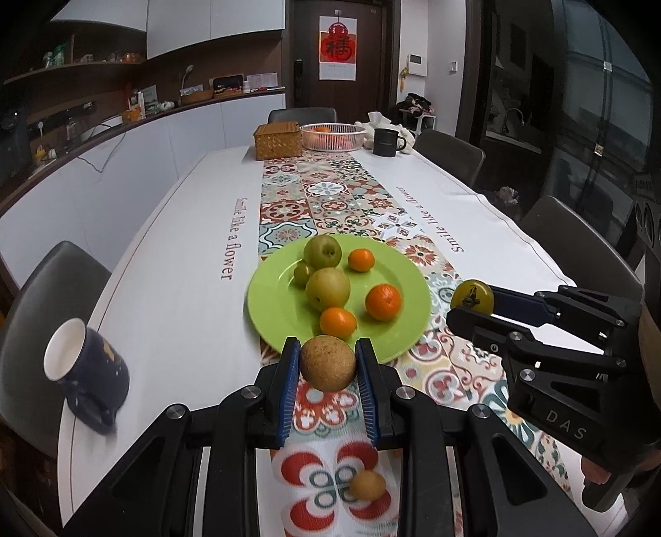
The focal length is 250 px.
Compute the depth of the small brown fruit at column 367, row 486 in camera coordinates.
5.6 inches
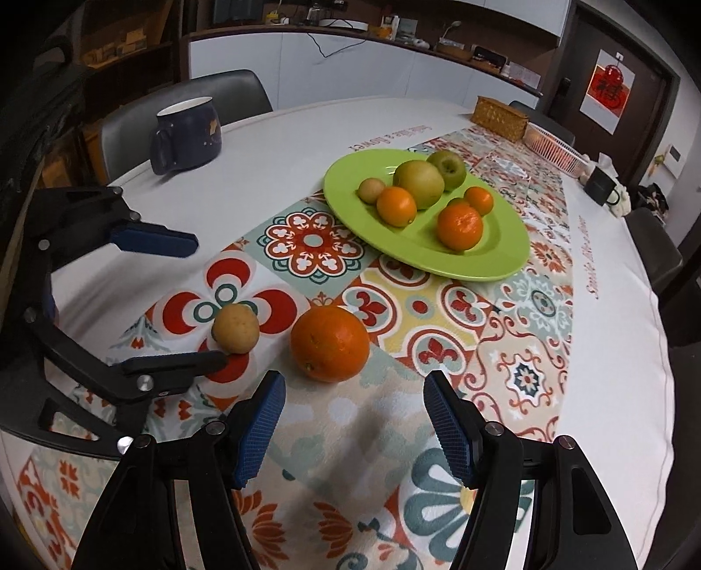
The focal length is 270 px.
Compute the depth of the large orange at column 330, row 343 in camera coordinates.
4.8 inches
